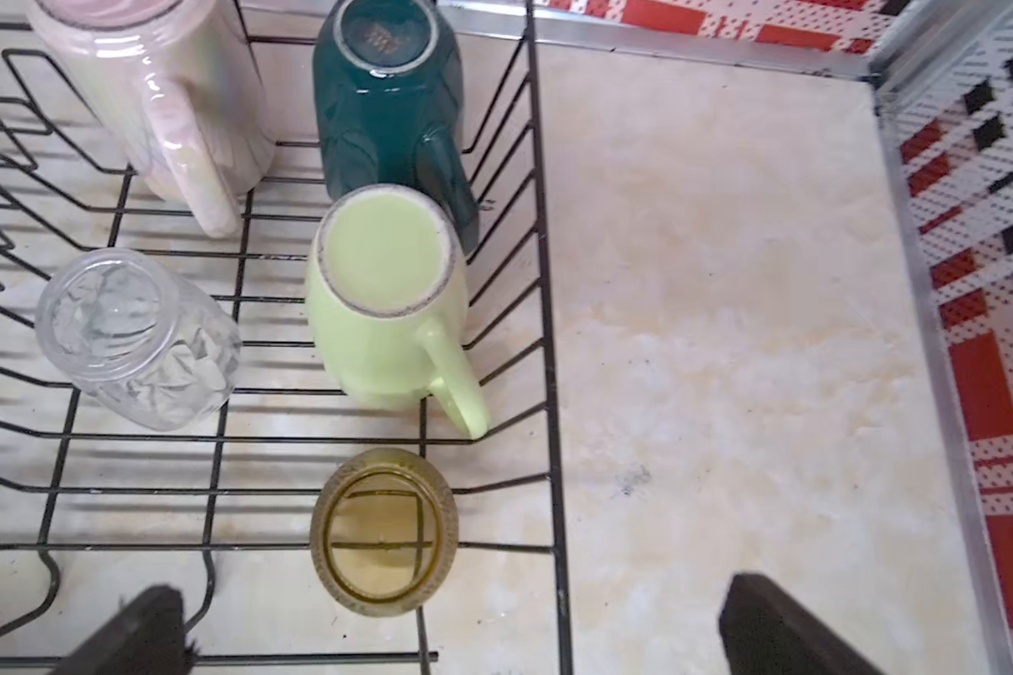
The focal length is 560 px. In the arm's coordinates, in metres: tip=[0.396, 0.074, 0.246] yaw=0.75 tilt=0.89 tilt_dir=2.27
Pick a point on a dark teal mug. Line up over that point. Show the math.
Dark teal mug: pixel (386, 61)
Spot straight below the gripper: (426, 599)
Error right in the picture ≈ -0.022 m
Error up in the picture ≈ 0.202 m
Picture right, in the arm's axes = (cos(yaw), sin(yaw)) = (cos(0.75), sin(0.75)) = (0.732, 0.682)
Picture up, in the arm's axes = (-sin(yaw), cos(yaw)) = (-0.682, 0.732)
Move = error right × picture right + error up × picture up = -0.022 × (0.732, 0.682) + 0.202 × (-0.682, 0.732) = (-0.154, 0.133) m
Goal = tip + move = (0.396, 0.074) + (-0.154, 0.133) = (0.242, 0.207) m
Length of the move = √((-0.154)² + 0.133²) = 0.203 m
Already lined up (within 0.02 m)? 0.203 ≥ 0.02, so no
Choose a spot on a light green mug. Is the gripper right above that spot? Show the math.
Light green mug: pixel (386, 269)
Spot straight below the gripper: (426, 599)
Error right in the picture ≈ -0.019 m
Error up in the picture ≈ 0.115 m
Picture right, in the arm's axes = (cos(yaw), sin(yaw)) = (cos(0.75), sin(0.75)) = (0.732, 0.682)
Picture up, in the arm's axes = (-sin(yaw), cos(yaw)) = (-0.682, 0.732)
Move = error right × picture right + error up × picture up = -0.019 × (0.732, 0.682) + 0.115 × (-0.682, 0.732) = (-0.092, 0.071) m
Goal = tip + move = (0.396, 0.074) + (-0.092, 0.071) = (0.304, 0.145) m
Length of the move = √((-0.092)² + 0.071²) = 0.116 m
Lined up (within 0.02 m)? 0.116 ≥ 0.02, so no
